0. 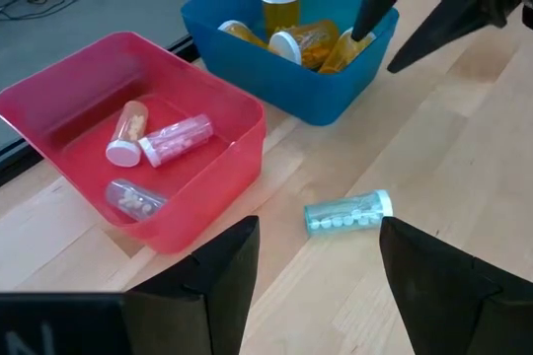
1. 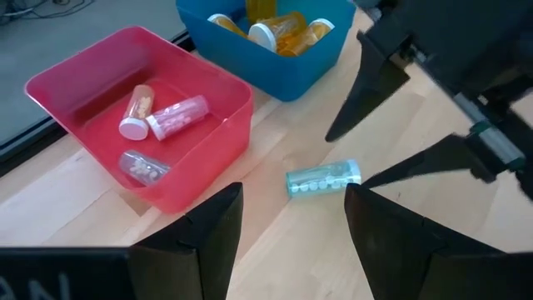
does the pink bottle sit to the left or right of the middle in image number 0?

Left.

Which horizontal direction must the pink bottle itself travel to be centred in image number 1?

Right.

